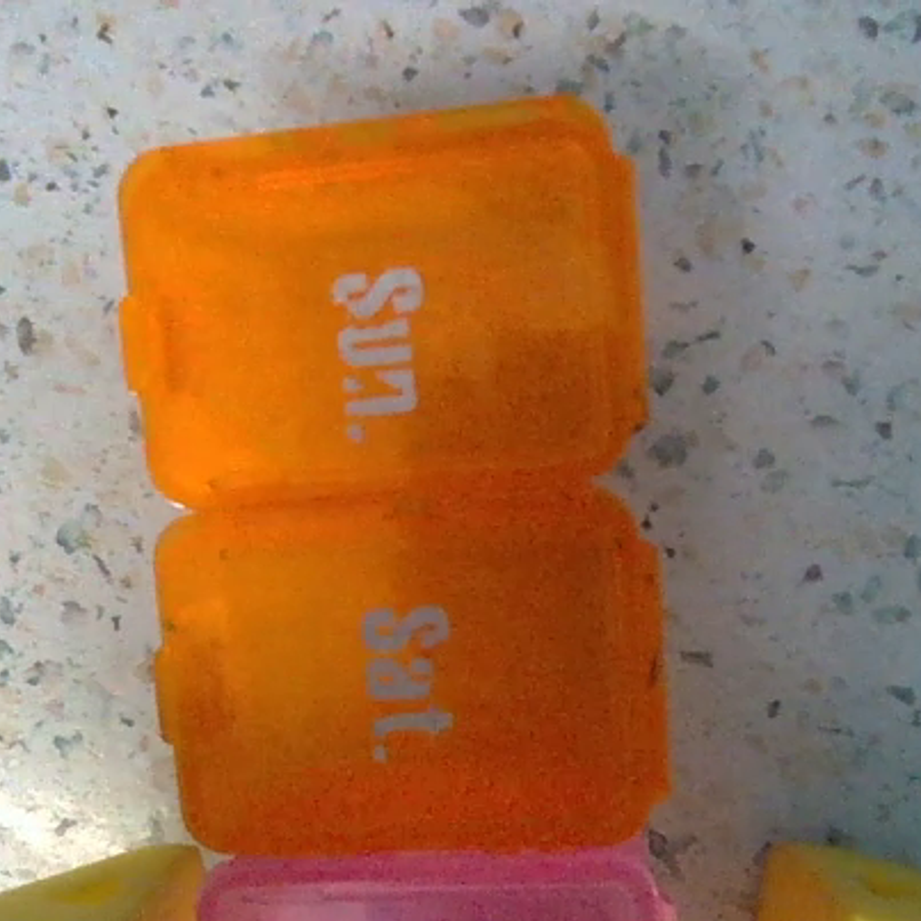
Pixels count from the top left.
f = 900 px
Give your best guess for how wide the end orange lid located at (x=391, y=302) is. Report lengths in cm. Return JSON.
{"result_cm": 2.7}
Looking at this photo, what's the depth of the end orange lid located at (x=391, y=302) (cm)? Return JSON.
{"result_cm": 6.8}
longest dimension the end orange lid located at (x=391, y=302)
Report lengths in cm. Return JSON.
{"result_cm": 4.0}
